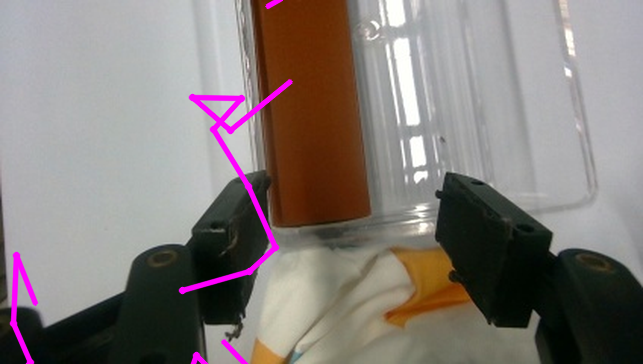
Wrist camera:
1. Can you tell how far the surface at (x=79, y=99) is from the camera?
211 mm
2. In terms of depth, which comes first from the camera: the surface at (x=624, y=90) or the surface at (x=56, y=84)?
the surface at (x=56, y=84)
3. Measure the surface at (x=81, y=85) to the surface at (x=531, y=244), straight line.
256 mm
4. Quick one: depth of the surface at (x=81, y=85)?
211 mm
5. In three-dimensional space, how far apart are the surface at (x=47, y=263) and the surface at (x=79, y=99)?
105 mm
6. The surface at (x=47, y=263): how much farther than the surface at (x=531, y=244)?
134 mm
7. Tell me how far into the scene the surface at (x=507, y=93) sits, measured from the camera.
236 mm
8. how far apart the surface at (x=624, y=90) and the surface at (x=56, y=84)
398 mm
